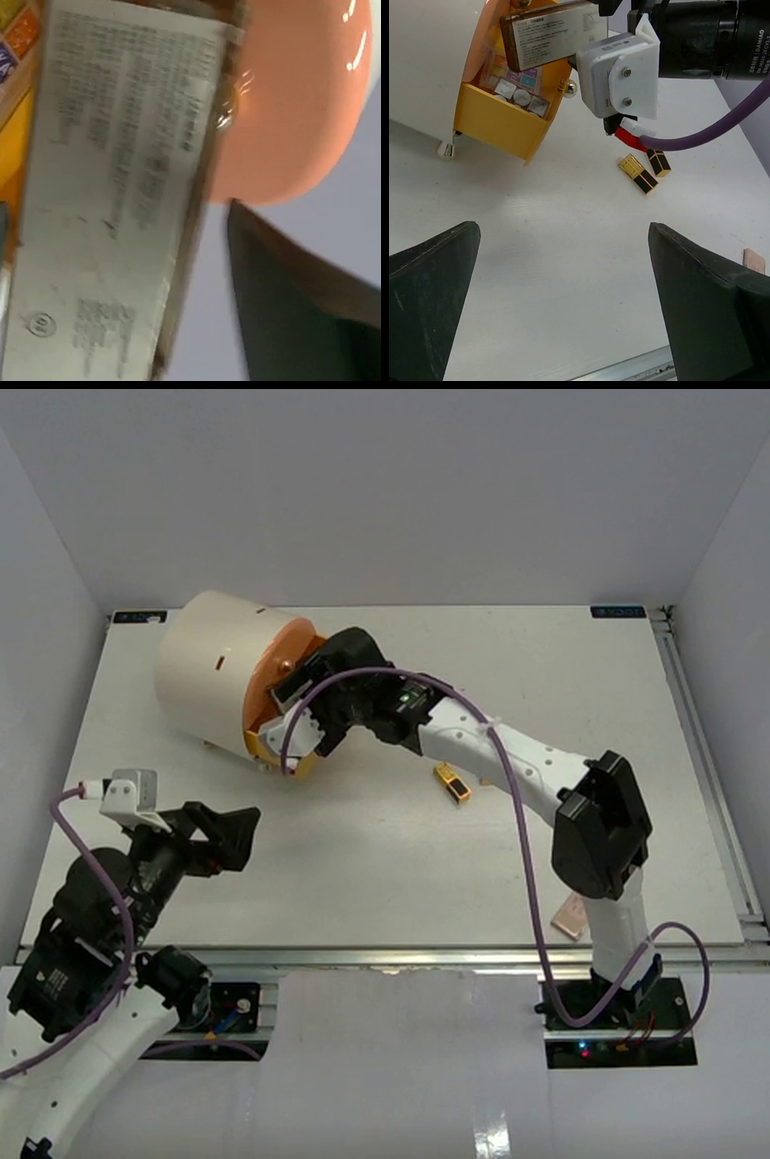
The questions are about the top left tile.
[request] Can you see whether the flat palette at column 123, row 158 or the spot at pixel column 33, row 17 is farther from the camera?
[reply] The spot at pixel column 33, row 17
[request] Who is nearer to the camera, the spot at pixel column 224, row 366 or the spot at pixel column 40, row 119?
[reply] The spot at pixel column 40, row 119
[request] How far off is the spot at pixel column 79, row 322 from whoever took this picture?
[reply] About 14.8 cm
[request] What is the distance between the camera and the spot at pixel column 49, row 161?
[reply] About 13.0 cm
